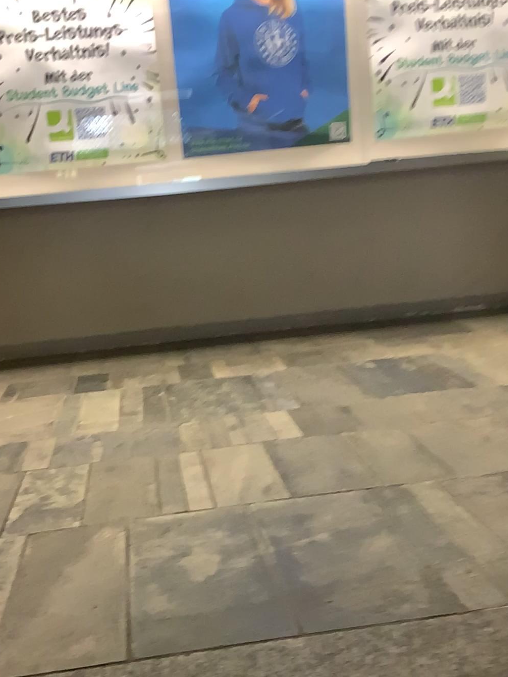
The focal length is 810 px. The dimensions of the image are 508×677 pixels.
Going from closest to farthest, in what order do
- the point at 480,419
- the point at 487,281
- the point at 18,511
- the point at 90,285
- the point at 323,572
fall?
the point at 323,572
the point at 18,511
the point at 480,419
the point at 90,285
the point at 487,281

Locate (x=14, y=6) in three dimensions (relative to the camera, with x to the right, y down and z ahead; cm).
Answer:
(-111, -153, 368)

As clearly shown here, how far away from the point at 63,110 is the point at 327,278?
1.54 m

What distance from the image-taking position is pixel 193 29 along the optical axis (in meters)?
3.83

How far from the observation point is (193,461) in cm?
226

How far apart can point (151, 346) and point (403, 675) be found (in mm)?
2952

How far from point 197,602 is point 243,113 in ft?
9.61

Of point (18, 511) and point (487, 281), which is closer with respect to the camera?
point (18, 511)

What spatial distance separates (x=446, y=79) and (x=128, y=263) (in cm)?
181

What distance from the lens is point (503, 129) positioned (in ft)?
13.6

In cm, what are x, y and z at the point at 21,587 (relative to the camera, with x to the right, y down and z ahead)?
(-45, 48, 156)

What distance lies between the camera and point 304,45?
155 inches

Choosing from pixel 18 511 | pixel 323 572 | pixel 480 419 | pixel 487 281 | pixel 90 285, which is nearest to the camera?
pixel 323 572

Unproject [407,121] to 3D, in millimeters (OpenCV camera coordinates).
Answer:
(760, -1076, 4063)

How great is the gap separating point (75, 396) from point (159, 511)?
1.28 meters

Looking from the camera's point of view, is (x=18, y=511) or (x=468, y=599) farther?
(x=18, y=511)

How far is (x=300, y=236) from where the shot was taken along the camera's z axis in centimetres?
413

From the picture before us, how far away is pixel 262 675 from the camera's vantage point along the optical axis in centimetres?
124

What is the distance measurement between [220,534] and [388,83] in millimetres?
2903

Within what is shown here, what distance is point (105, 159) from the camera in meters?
3.86

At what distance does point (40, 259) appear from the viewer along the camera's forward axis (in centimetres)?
393

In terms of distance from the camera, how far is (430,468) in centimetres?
205

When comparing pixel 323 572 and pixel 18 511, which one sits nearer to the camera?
pixel 323 572
